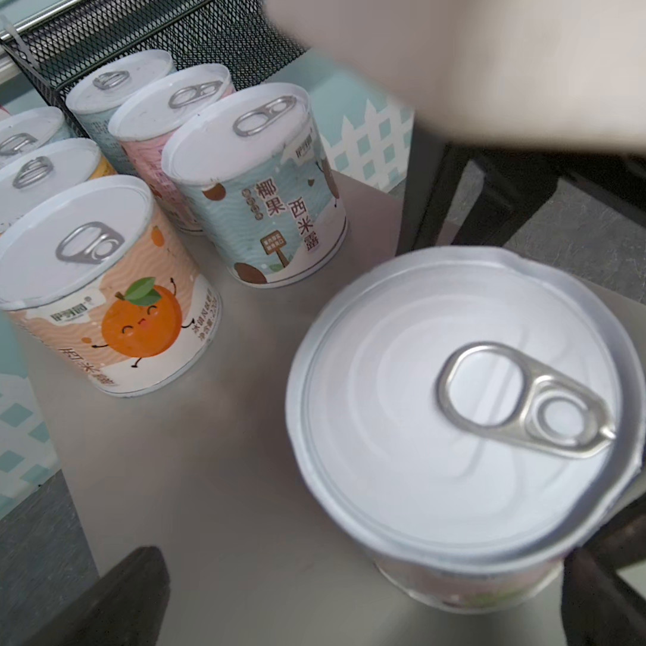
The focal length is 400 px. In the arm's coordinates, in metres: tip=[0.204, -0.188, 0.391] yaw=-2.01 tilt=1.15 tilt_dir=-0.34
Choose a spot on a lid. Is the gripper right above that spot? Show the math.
Lid: pixel (64, 244)
Where the gripper would land: (384, 599)
Error right in the image ≈ -0.116 m
Error up in the image ≈ 0.115 m
Image right, in the arm's axes = (cos(yaw), sin(yaw)) = (cos(-2.01), sin(-2.01)) = (-0.425, -0.905)
Image up, in the arm's axes = (-sin(yaw), cos(yaw)) = (0.905, -0.425)
Move = error right × image right + error up × image up = -0.116 × (-0.425, -0.905) + 0.115 × (0.905, -0.425) = (0.153, 0.056) m
Target = tip + move = (0.204, -0.188) + (0.153, 0.056) = (0.357, -0.132) m
Length of the move = √(0.153² + 0.056²) = 0.163 m
Lined up (within 0.02 m)? 0.163 ≥ 0.02, so no
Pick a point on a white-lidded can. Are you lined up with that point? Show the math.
White-lidded can: pixel (465, 398)
Where the gripper would land: (384, 599)
Error right in the image ≈ 0.030 m
Error up in the image ≈ 0.025 m
Image right, in the arm's axes = (cos(yaw), sin(yaw)) = (cos(-2.01), sin(-2.01)) = (-0.425, -0.905)
Image up, in the arm's axes = (-sin(yaw), cos(yaw)) = (0.905, -0.425)
Move = error right × image right + error up × image up = 0.030 × (-0.425, -0.905) + 0.025 × (0.905, -0.425) = (0.010, -0.038) m
Target = tip + move = (0.204, -0.188) + (0.010, -0.038) = (0.214, -0.226) m
Length of the move = √(0.010² + (-0.038)²) = 0.039 m
Lined up (within 0.02 m)? 0.039 ≥ 0.02, so no
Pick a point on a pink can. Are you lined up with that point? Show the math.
Pink can: pixel (164, 105)
Where the gripper would land: (384, 599)
Error right in the image ≈ -0.106 m
Error up in the image ≈ 0.228 m
Image right, in the arm's axes = (cos(yaw), sin(yaw)) = (cos(-2.01), sin(-2.01)) = (-0.425, -0.905)
Image up, in the arm's axes = (-sin(yaw), cos(yaw)) = (0.905, -0.425)
Move = error right × image right + error up × image up = -0.106 × (-0.425, -0.905) + 0.228 × (0.905, -0.425) = (0.251, -0.001) m
Target = tip + move = (0.204, -0.188) + (0.251, -0.001) = (0.455, -0.189) m
Length of the move = √(0.251² + (-0.001)²) = 0.251 m
Lined up (within 0.02 m)? 0.251 ≥ 0.02, so no
